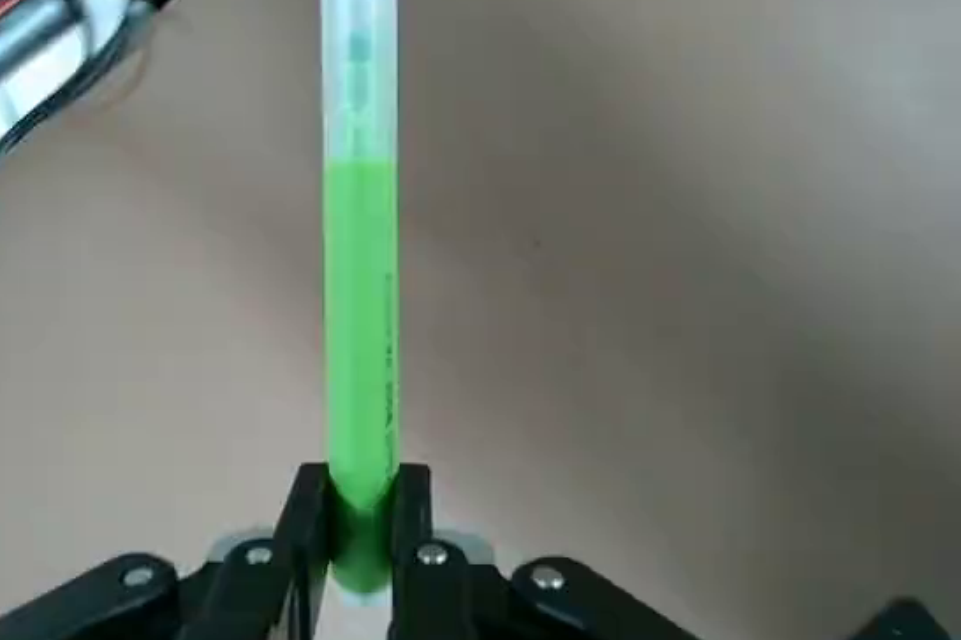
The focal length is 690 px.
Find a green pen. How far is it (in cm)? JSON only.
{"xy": [358, 4], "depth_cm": 13.8}
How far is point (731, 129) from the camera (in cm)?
44.7
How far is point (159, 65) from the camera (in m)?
0.465
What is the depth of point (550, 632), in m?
0.096
